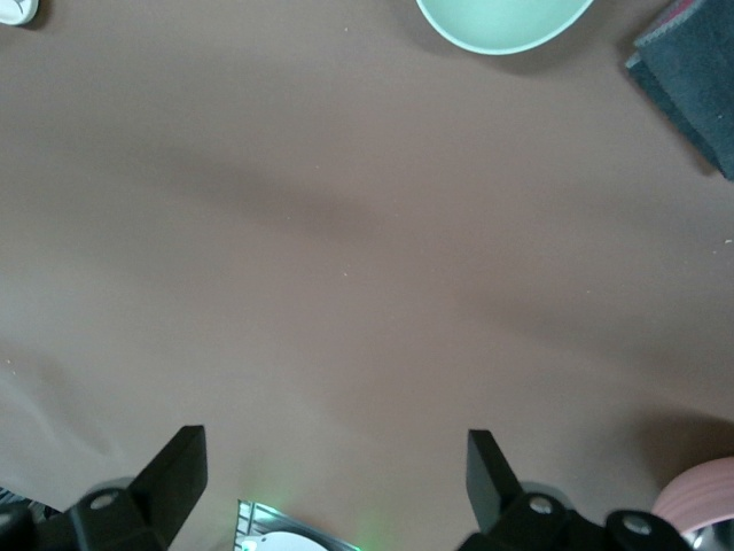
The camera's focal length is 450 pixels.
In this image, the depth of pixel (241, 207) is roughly 43.9 cm.
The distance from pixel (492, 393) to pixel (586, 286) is 14.4 cm.
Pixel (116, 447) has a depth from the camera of 67.7 cm.
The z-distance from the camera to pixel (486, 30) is 30.1 cm.
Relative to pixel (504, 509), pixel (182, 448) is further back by 2.1 cm.
